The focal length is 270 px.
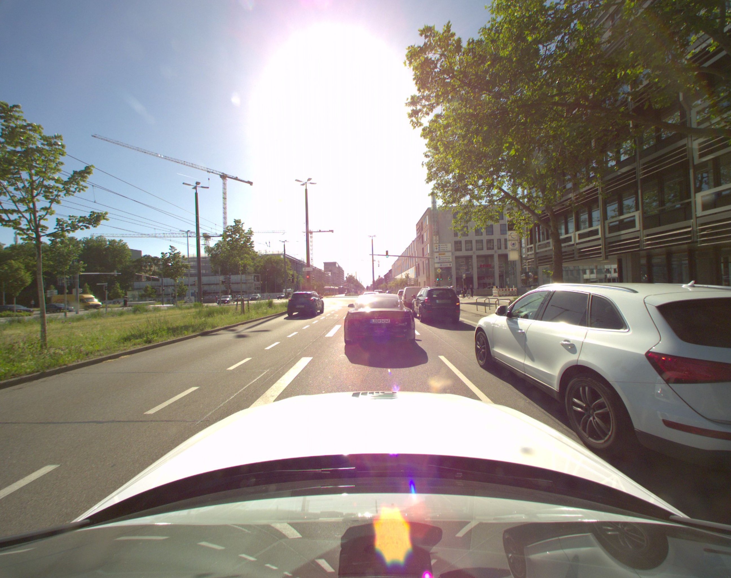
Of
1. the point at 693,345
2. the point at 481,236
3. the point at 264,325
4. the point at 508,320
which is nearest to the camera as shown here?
the point at 693,345

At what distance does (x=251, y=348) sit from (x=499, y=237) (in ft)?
225

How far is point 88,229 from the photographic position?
24.3 ft

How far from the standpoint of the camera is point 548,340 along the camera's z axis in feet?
10.8

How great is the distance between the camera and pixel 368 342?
6.93 metres

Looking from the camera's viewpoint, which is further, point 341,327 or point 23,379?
point 341,327

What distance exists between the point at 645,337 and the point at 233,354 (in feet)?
24.3

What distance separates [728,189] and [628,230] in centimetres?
464

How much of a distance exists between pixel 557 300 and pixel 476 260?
218 ft

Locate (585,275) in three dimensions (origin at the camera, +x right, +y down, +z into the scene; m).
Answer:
(52.77, -2.94, 67.11)

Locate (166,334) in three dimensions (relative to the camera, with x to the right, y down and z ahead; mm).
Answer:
(-6806, 1544, 9107)

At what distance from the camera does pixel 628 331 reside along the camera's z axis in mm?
2416

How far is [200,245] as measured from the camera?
32.1 metres

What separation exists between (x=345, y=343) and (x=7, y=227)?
8219 mm

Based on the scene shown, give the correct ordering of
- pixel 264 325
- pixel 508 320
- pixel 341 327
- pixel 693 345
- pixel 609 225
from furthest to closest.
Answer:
pixel 609 225
pixel 264 325
pixel 341 327
pixel 508 320
pixel 693 345

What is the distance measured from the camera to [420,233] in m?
77.3

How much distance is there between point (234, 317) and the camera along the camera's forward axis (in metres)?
13.5

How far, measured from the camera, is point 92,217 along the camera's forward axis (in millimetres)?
7671

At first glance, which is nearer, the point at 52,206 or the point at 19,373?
the point at 19,373

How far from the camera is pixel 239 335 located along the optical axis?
985 cm

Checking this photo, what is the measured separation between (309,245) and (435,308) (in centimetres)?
2327

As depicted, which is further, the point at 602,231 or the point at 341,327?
the point at 602,231

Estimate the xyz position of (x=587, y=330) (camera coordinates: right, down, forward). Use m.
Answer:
(2.23, 0.44, 2.82)
